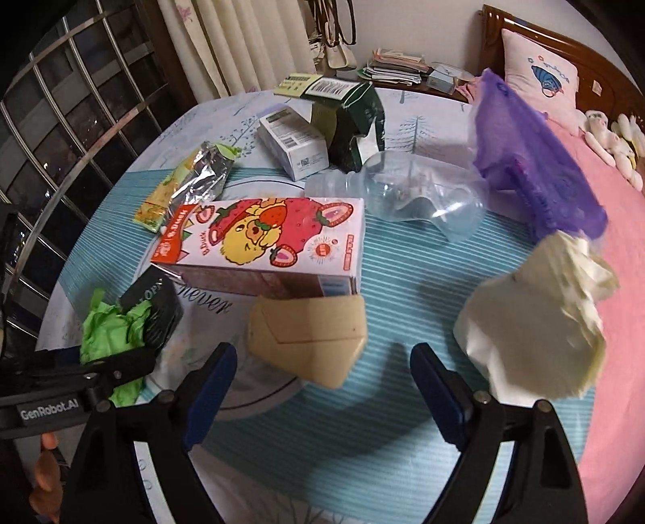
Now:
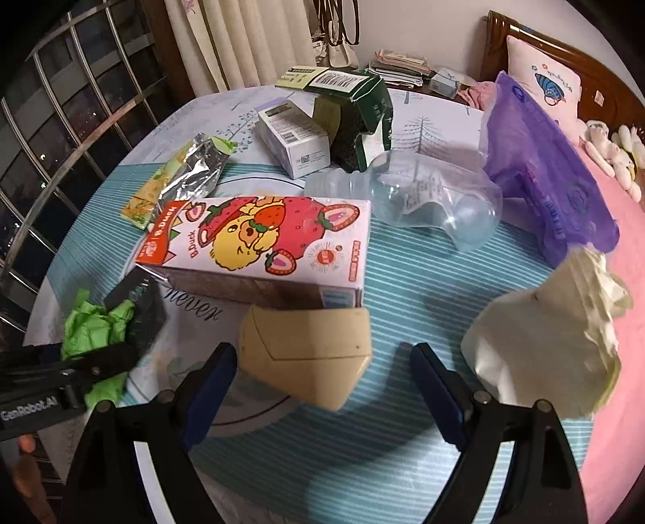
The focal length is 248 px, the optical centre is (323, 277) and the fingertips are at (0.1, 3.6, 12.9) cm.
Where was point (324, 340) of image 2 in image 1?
[323, 324]
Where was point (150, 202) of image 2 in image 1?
[161, 206]
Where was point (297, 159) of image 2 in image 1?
[297, 162]
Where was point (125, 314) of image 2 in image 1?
[143, 312]
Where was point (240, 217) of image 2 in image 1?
[247, 218]
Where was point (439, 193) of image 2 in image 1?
[429, 189]
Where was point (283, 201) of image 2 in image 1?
[284, 202]
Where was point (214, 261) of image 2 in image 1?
[224, 258]
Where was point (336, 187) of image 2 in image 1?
[333, 187]
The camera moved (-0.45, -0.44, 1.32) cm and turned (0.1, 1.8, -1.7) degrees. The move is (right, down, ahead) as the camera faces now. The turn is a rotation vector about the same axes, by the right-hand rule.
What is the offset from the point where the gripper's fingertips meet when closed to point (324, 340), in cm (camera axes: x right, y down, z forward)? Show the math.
Same point in image 1: (323, 324)
Lens distortion: small
Without the rotation = (323, 324) rotated by (-0.1, -1.8, 1.7) degrees = (314, 324)
Shift in y = 324 - 340 = -16 px
Pixels from centre = 324 - 277 = 47 px
Depth = (focal length * move down - pixels from centre * move ahead) / shift = (248 * (-0.44) - 47 * 1.32) / (-16) = (-109.12 - 62.04) / (-16) = -171.16 / (-16) = 10.7 cm
Right of the camera = (x - centre x) * depth / focal length = (324 - 323) * 10.7 / 248 = 0.0 cm
Down from the camera = (y - centre y) * depth / focal length = (340 - 277) * 10.7 / 248 = 2.7 cm
From the fingertips = (right, down, depth) - fingertips = (0.0, 2.7, 10.7) - (0.1, 3.6, 12.9) = (-0.1, -0.9, -2.2) cm
Would the fingertips close on that exact spot? maybe
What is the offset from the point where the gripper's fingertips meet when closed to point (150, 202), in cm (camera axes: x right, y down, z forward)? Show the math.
Same point in image 1: (161, 206)
Lens distortion: too large to triangulate
Estimated depth ≈ 15.6 cm
Right of the camera ≈ -13.8 cm
Down from the camera ≈ -6.0 cm
From the fingertips = (right, down, depth) - fingertips = (-13.8, -6.0, 15.6) - (0.1, 3.6, 12.9) = (-13.9, -9.6, 2.7) cm
Would the fingertips close on that exact spot? no
